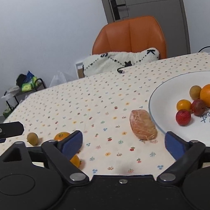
Which is the far one, the white fruit plate at 161,102 or pixel 101,192?
(1) the white fruit plate at 161,102 (2) pixel 101,192
1
Quick one: depth of the peeled pomelo segment at 142,125?
(1) 48.6 cm (2) 22.4 cm (3) 33.0 cm (4) 71.6 cm
2
How much distance separates the camera from pixel 124,9?
(1) 137.7 cm (2) 87.0 cm
1
Which sits in front relative to the camera, pixel 187,51 or pixel 110,163?
(1) pixel 110,163 (2) pixel 187,51
1
Depth to pixel 133,77, please.
(1) 253.9 cm (2) 139.9 cm (3) 77.1 cm (4) 42.4 cm
4
From the camera, how far is pixel 208,87?
(1) 10.2 cm (2) 85.7 cm (3) 20.7 cm (4) 42.1 cm
3
